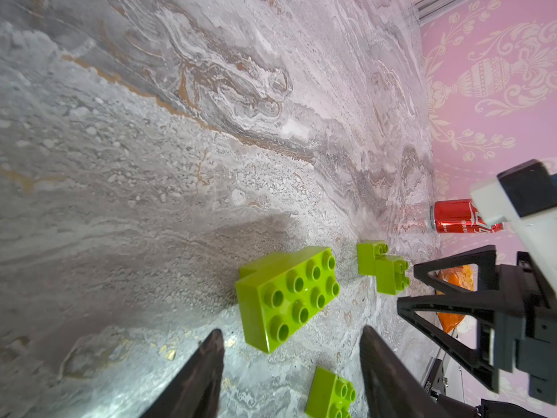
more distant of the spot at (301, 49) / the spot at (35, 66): The spot at (301, 49)
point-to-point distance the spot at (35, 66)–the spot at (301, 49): 18.3 centimetres
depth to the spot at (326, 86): 23.6 centimetres
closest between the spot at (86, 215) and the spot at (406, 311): The spot at (86, 215)
